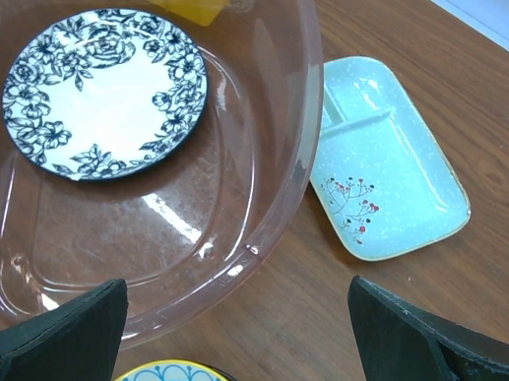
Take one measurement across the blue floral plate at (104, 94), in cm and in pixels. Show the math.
True size ≈ 21.4 cm
Edges: (3, 94), (206, 94)
Apparent size = 206 − 3 = 203 px
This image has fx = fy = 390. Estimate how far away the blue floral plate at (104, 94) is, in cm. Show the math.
Depth = focal length × true size / apparent size = 390 × 21.4 / 203 = 41.1 cm
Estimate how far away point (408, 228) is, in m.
0.369
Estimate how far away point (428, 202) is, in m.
0.377
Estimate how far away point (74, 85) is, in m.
0.421
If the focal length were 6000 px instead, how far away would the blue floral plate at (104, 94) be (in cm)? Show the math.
Depth = focal length × true size / apparent size = 6000 × 21.4 / 203 = 632.5 cm
